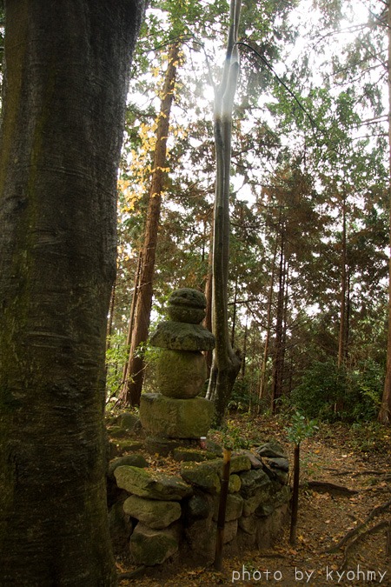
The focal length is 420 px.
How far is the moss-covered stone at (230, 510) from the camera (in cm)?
429.7
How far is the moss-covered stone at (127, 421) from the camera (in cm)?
592.2
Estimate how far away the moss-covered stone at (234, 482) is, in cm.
441.8
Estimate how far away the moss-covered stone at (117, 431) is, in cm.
561.3
